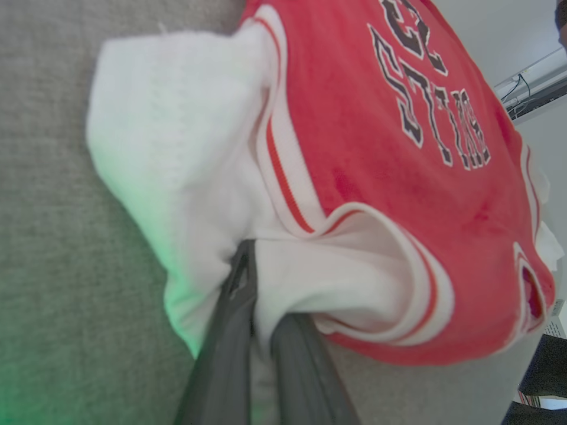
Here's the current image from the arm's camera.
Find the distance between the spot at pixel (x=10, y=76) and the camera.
About 6.1 cm.
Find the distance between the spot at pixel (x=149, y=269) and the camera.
About 7.1 cm.
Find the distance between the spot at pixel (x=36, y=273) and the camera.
About 5.7 cm.
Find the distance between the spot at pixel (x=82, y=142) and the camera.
About 6.7 cm.
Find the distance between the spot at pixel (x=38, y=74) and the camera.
About 6.5 cm.
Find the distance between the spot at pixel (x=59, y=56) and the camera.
About 6.9 cm.
